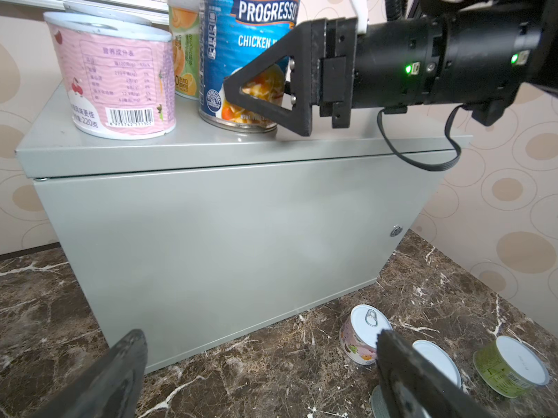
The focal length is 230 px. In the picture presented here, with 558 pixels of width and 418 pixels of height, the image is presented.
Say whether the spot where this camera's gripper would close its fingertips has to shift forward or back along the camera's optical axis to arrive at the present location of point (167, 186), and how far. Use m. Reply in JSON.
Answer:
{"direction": "forward", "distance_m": 0.096}

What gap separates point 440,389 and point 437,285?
2.227 ft

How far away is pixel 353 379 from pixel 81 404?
45.7 cm

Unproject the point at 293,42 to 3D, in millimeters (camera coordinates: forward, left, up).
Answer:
(159, -9, 106)

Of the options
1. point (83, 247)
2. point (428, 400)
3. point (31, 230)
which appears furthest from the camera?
point (31, 230)

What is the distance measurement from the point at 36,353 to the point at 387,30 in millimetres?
578

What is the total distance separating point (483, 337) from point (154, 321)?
0.663 m

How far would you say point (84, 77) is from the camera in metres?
0.136

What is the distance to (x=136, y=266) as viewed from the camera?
223mm

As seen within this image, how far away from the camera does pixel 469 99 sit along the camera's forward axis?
179 mm

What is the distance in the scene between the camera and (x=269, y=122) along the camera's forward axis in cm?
22.1

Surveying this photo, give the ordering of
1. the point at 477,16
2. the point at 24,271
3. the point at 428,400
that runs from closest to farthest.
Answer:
1. the point at 428,400
2. the point at 477,16
3. the point at 24,271

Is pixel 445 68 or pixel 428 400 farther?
pixel 445 68

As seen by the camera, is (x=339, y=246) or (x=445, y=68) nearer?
(x=445, y=68)

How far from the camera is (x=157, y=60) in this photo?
0.505 feet

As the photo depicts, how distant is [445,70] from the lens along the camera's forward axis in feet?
0.547

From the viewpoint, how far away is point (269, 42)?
17.9 cm

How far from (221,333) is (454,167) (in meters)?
0.782

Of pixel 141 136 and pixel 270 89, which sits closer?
pixel 141 136

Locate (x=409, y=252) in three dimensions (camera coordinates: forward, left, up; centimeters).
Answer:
(70.8, -37.7, -11.9)

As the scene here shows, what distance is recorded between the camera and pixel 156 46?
149mm

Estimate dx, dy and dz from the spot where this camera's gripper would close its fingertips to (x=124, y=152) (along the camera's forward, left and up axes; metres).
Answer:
(0.066, 0.103, 0.089)

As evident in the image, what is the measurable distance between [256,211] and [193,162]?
0.298ft

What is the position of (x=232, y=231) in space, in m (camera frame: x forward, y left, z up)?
(0.257, 0.053, -0.024)

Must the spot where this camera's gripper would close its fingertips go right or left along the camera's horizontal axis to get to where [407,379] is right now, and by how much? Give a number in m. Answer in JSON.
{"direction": "right", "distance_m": 0.049}

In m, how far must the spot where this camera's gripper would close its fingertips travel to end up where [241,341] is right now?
0.369

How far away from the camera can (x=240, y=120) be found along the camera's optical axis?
21.1 cm
